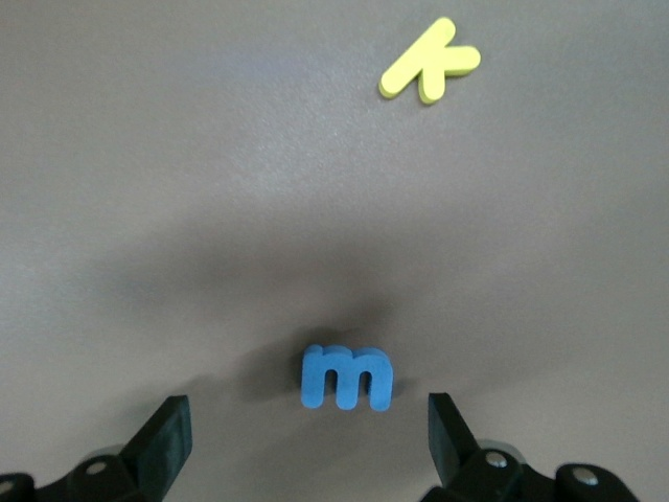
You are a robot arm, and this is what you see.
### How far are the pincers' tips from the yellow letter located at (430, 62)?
136 mm

